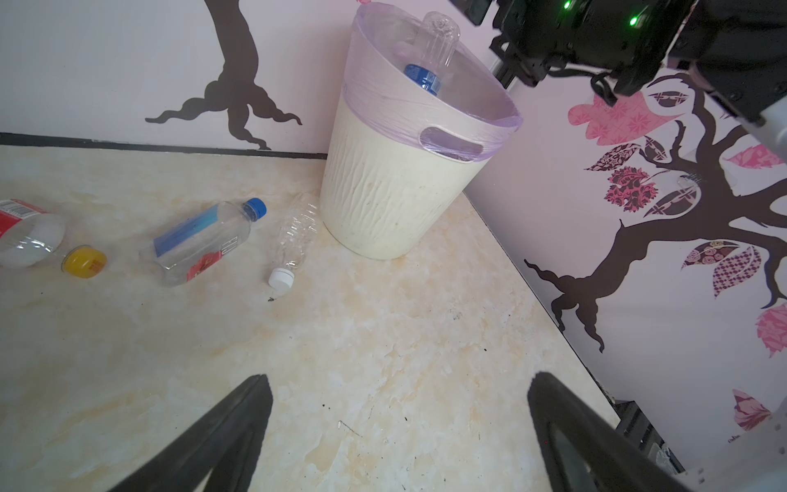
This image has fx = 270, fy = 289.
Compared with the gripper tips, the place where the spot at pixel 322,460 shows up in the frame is lower.
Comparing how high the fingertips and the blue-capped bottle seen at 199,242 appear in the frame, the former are lower.
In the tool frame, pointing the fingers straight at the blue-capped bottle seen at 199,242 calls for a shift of 285 millimetres left and 100 millimetres down.
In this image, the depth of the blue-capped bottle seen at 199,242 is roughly 398 millimetres.
